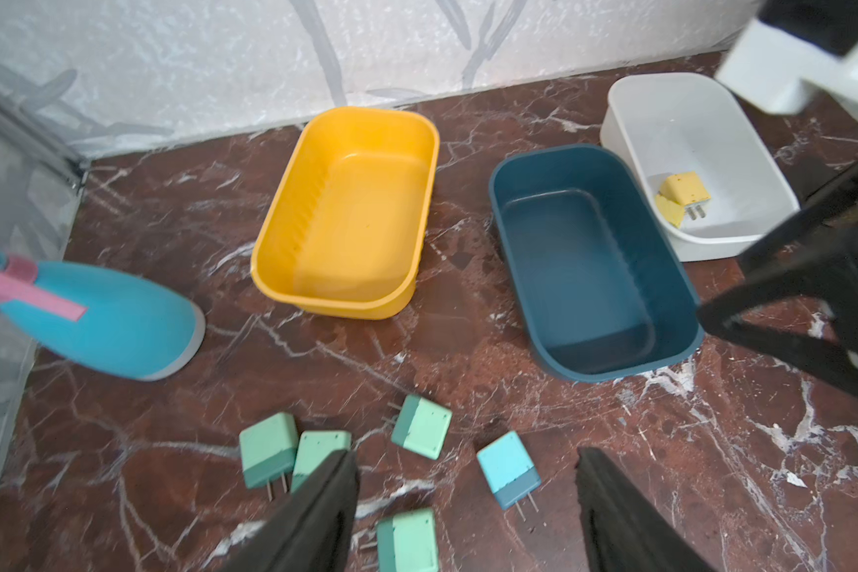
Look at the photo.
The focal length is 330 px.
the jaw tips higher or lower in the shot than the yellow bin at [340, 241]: lower
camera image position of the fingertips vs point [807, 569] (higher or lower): higher
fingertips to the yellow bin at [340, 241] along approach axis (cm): 31.4
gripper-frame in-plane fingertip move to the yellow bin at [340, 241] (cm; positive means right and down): (-15.0, 5.7)
